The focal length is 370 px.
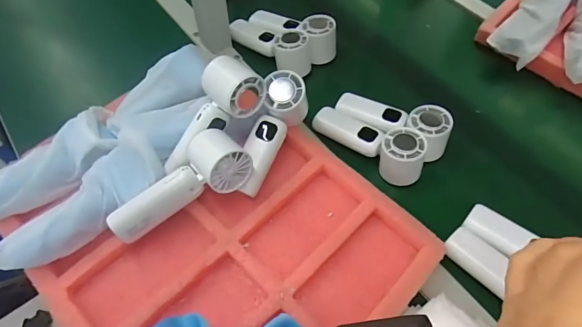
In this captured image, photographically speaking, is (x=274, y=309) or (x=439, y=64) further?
(x=439, y=64)

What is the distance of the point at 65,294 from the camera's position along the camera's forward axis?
1.218 feet

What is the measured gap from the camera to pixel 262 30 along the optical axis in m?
0.589

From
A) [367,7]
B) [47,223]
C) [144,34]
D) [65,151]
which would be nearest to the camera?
[47,223]

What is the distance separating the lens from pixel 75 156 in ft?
1.395

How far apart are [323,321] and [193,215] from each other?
18.2 cm

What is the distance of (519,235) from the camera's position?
407mm

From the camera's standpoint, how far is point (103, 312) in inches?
14.89

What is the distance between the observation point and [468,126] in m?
0.545

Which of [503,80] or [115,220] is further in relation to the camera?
[503,80]

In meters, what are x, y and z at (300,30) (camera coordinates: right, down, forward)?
(0.014, -0.199, 0.558)

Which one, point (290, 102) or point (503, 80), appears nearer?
point (290, 102)

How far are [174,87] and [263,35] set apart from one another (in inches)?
7.42

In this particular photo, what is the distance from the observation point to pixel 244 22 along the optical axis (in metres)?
0.603

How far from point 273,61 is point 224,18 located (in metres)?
0.097

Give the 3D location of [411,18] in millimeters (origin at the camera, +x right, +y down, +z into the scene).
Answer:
(218, -263, 674)

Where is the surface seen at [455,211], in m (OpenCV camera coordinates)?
(0.212, 0.061, 0.479)

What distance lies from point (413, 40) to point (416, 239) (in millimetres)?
380

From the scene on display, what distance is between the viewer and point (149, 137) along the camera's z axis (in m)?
0.415

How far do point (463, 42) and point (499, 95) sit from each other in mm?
115

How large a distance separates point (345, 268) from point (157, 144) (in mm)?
251

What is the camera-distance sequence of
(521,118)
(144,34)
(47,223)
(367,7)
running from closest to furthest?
(47,223) → (521,118) → (367,7) → (144,34)

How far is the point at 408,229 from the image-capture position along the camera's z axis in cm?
41.8
